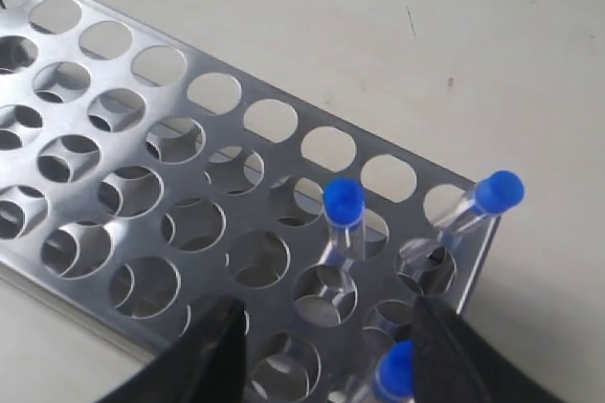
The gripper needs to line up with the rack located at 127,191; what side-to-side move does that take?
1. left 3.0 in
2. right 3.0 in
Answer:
1. left 3.0 in
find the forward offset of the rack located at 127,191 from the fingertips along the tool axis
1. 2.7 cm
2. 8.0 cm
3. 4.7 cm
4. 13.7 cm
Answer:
2. 8.0 cm
